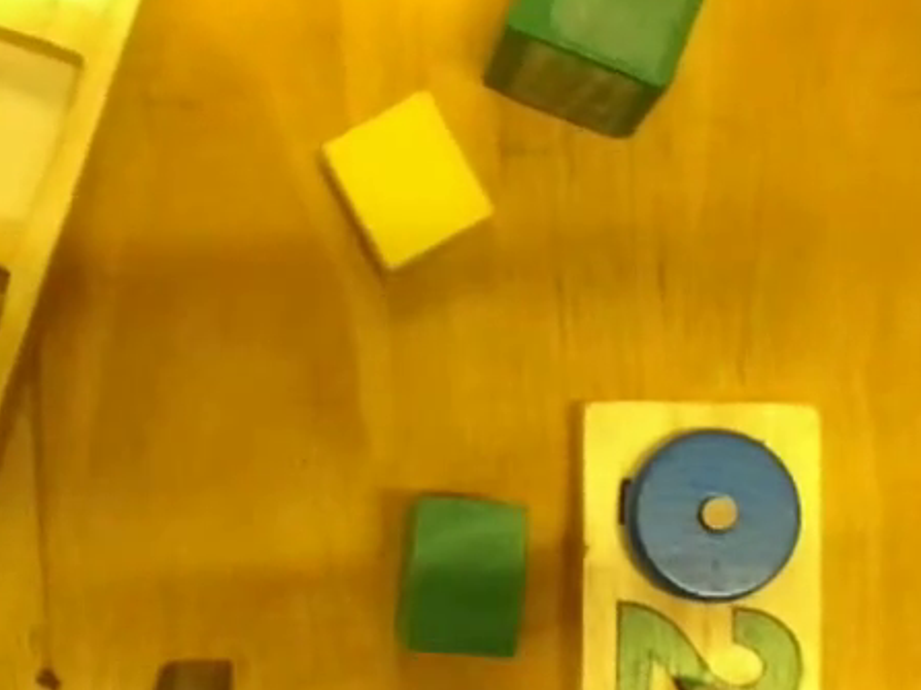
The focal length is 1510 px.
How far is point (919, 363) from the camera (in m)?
0.347
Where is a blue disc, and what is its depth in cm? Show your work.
Position in the image: (713, 495)
Edges: (644, 463), (781, 570)
Apparent span = √((781 - 644)² + (570 - 463)²) = 174 px
Physical span ≈ 3.7 cm
Depth = focal length × physical span / apparent span = 1510 × 3.7 / 174 = 32.1 cm
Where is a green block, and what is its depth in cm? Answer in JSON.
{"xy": [604, 11], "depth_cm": 30.5}
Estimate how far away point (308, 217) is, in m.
0.343
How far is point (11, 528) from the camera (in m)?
0.342
